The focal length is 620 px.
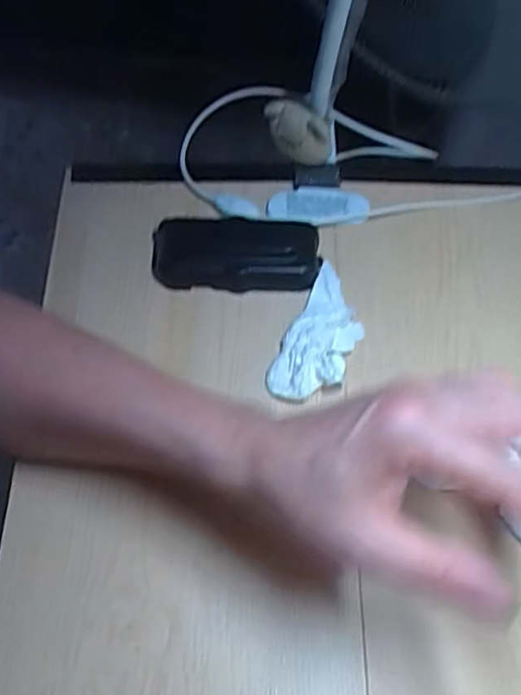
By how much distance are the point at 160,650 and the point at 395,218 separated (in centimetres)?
32.2

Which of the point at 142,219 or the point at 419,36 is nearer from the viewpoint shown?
the point at 142,219

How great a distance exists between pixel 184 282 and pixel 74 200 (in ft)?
0.375

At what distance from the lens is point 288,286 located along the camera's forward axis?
1.374 ft

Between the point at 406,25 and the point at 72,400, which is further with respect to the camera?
the point at 406,25

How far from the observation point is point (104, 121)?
159.3 centimetres

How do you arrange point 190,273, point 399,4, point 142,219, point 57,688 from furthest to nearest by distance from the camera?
point 399,4
point 142,219
point 190,273
point 57,688

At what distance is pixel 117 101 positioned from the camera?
1.496 m

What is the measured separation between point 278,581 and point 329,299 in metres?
0.183

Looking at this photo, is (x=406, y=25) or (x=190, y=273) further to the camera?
(x=406, y=25)

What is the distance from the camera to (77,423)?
312mm

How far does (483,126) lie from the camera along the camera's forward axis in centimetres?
76.8

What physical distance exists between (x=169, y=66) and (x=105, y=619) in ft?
3.824

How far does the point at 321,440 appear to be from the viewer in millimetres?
256

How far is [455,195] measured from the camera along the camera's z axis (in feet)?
1.527

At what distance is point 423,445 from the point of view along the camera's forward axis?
241 mm

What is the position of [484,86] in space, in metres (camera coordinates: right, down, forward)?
(0.255, -0.292, 0.715)

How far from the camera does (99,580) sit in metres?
0.328

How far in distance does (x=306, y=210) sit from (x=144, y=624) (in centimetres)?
29.2

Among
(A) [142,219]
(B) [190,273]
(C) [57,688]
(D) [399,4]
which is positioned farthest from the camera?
(D) [399,4]

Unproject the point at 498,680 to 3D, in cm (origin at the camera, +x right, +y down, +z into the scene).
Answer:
(12.2, 17.1, 30.1)

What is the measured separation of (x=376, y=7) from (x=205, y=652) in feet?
2.035

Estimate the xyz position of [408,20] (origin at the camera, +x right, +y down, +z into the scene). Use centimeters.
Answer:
(15.4, -33.1, 65.7)
